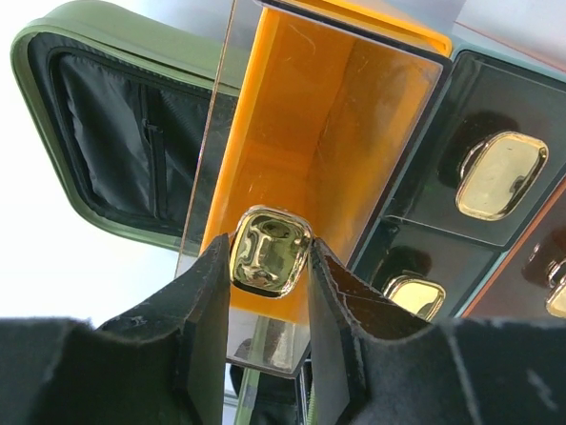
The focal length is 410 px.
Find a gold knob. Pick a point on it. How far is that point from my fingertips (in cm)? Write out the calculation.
Where the fingertips would meet: at (269, 244), depth ~ 15.0 cm
Gold knob: at (504, 160), depth ~ 16.3 cm
Forward = object depth - fingertip depth = 16.3 - 15.0 = 1.3 cm
Right of the fingertips ~ 9.3 cm
Down from the fingertips ~ -3.2 cm
Straight-line distance = sqrt(forward**2 + right**2 + down**2) = sqrt(1.3**2 + 9.3**2 + (-3.2)**2) = 9.9 cm
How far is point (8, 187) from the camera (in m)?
0.79
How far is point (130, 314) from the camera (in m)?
0.08
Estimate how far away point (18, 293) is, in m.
0.96
